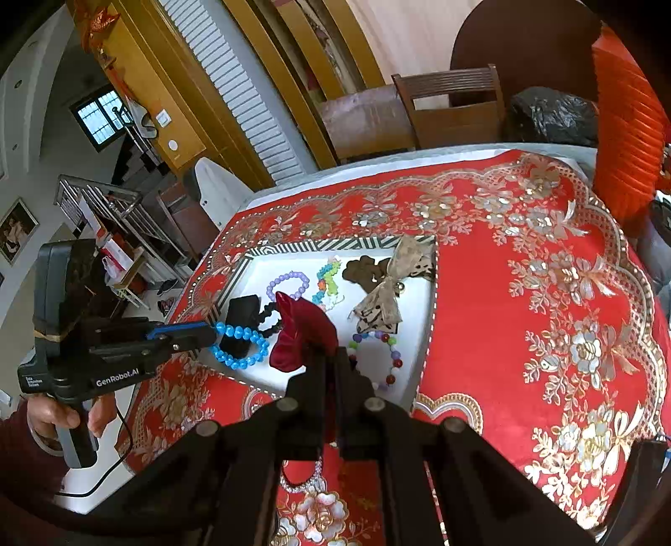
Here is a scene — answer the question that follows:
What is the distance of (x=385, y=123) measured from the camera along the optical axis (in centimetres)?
81.6

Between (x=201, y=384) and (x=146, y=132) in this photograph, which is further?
(x=146, y=132)

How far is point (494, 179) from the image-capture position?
1.195 ft

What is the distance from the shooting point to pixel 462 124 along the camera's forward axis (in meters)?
0.667

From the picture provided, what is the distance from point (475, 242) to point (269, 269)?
1.118ft

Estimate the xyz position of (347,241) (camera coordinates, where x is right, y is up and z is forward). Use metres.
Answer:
(0.032, 0.066, 0.360)

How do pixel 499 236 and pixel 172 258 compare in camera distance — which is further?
pixel 172 258

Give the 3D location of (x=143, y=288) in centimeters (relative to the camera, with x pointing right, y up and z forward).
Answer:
(-234.5, -1.4, 273.4)

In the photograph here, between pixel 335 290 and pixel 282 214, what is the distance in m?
0.306

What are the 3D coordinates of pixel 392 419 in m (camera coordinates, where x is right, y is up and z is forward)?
(0.021, -0.041, 0.071)

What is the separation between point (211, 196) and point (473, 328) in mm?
1086

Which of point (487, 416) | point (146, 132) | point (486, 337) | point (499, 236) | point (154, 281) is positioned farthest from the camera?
point (154, 281)

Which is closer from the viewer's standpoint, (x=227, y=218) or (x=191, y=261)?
(x=227, y=218)

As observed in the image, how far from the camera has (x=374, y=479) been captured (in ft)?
0.613

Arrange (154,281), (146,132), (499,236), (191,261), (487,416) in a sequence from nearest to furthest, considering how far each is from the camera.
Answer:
(487,416)
(499,236)
(146,132)
(191,261)
(154,281)

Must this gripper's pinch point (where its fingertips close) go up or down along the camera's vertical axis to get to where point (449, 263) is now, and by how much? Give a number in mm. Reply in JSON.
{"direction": "up", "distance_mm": 67}

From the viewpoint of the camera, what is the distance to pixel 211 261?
0.586 metres

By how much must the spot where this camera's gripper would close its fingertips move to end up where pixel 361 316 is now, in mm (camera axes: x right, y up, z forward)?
(40, 4, 154)

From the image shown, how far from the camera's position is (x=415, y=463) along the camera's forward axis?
5.3cm

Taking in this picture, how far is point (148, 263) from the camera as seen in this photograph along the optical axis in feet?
7.644

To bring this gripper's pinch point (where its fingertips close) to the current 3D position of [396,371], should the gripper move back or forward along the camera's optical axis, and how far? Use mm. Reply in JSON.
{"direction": "forward", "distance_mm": 116}

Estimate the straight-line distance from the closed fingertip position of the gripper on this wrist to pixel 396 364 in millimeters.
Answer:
145

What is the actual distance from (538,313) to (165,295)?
2.864 metres

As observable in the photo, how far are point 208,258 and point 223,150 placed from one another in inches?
30.96

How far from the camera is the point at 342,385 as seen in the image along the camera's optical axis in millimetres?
95

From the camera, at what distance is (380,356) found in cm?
26.6

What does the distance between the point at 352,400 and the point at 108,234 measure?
319.6 cm
